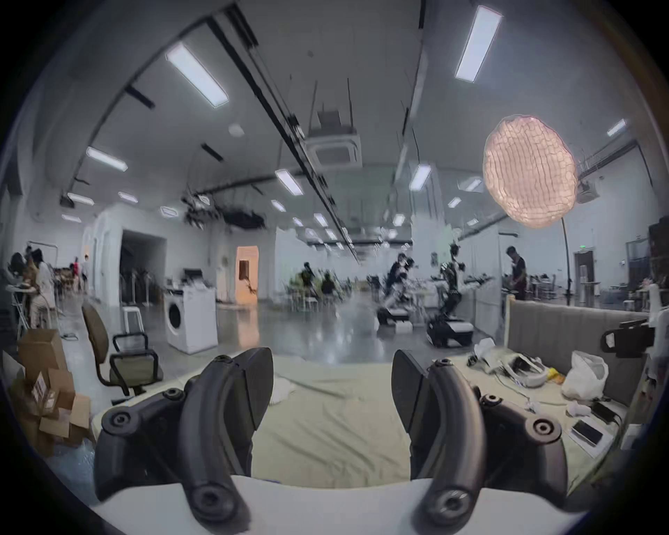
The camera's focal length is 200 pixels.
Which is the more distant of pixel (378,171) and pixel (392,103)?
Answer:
The more distant is pixel (378,171).
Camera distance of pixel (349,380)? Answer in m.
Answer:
Around 0.93 metres.
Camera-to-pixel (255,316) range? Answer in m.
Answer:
Roughly 5.11 metres from the viewpoint.
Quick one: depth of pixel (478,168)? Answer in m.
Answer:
Close to 5.56 metres.
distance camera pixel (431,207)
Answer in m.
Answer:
I'd say 6.11 metres.
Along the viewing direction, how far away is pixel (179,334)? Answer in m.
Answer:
Its depth is about 1.98 metres.
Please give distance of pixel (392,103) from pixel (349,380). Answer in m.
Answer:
The distance is about 5.52 metres.
